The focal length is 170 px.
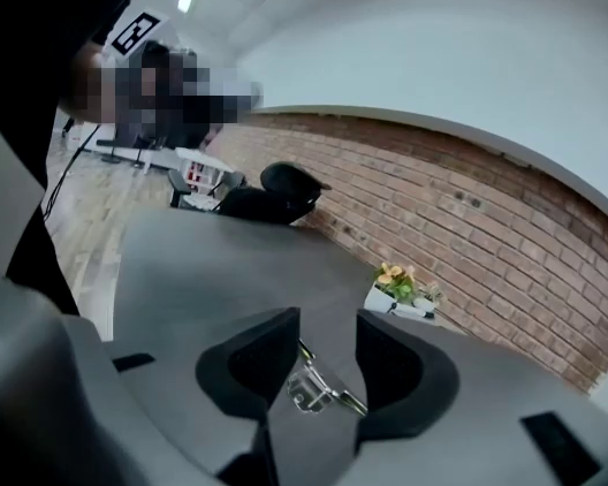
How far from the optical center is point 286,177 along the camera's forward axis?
0.628 meters

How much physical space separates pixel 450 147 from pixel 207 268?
89.9 centimetres

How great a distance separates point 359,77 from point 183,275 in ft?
3.577

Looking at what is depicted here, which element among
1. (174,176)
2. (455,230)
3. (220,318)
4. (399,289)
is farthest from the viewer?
(174,176)

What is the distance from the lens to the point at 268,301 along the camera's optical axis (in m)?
0.325

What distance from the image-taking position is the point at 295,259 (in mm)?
520

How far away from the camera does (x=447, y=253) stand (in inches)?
20.50

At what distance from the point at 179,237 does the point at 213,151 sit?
9.350 feet

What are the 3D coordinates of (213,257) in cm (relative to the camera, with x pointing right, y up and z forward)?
(-19.9, -3.4, 36.9)

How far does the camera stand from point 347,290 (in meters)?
0.467

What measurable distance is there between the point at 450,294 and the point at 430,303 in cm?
26.7

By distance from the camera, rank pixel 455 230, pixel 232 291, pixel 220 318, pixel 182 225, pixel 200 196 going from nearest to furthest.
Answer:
pixel 220 318
pixel 232 291
pixel 182 225
pixel 455 230
pixel 200 196

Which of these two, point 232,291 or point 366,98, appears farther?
point 366,98

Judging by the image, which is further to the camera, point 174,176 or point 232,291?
point 174,176

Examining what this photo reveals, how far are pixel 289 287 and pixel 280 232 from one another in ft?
1.090

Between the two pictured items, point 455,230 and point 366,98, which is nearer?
point 455,230

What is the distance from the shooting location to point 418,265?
59.6cm

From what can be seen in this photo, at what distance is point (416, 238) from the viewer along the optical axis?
0.604 m

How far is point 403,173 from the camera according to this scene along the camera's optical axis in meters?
0.634

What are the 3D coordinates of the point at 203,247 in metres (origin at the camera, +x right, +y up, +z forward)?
(-0.234, -0.013, 0.384)

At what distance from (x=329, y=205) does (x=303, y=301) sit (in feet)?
2.107

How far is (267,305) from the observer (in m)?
0.312

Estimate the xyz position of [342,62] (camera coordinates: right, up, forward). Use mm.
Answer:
(198, 1072, 704)
